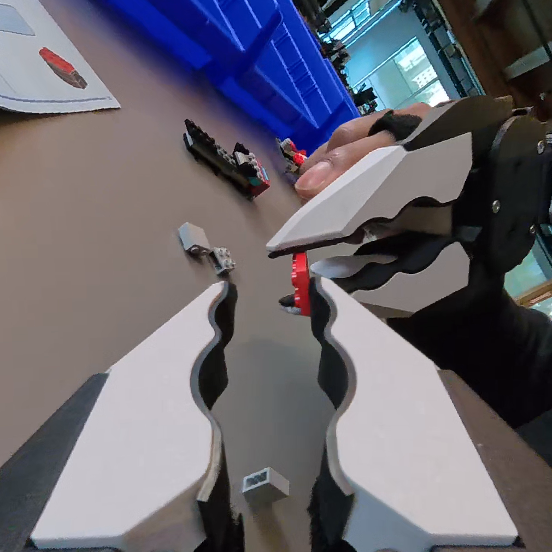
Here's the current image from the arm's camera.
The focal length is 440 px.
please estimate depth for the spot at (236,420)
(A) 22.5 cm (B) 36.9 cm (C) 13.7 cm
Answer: (A)
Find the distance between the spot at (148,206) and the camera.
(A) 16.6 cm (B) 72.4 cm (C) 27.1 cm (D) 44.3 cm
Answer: (C)
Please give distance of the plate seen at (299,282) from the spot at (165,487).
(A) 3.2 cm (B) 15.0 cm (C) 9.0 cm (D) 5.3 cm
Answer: (C)
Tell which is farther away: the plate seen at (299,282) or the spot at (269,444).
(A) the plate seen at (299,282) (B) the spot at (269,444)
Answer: (B)
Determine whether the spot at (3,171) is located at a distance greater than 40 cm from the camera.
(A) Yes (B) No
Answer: (B)
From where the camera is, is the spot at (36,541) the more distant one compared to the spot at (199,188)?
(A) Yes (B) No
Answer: (B)
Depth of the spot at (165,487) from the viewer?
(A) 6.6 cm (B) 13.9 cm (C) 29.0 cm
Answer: (A)
